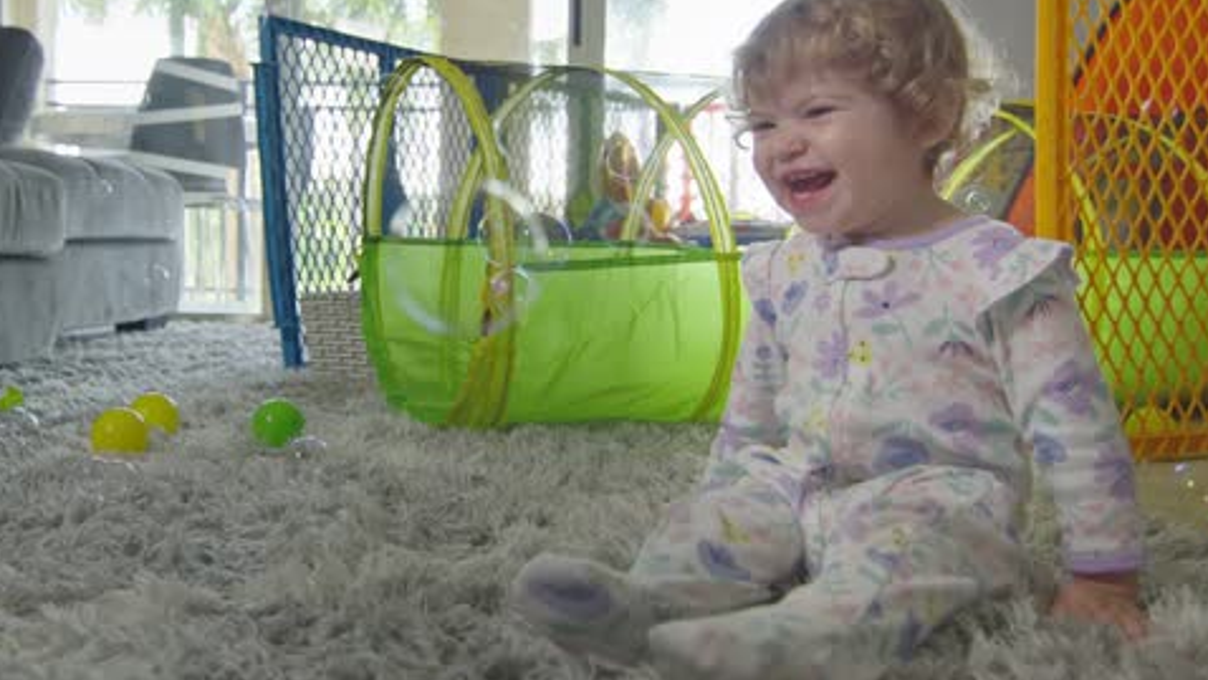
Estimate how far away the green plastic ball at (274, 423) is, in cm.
147.5
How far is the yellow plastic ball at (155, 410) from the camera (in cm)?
159.7
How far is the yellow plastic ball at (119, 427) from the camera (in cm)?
141.5
